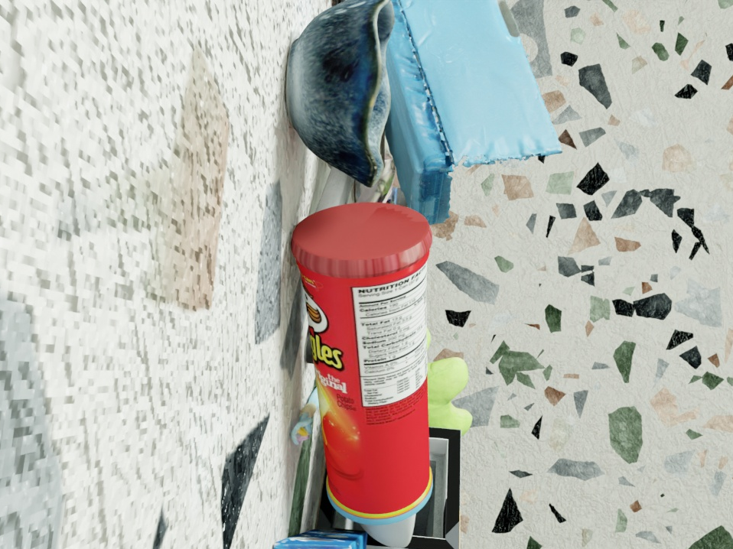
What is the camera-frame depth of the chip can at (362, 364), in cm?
48.0
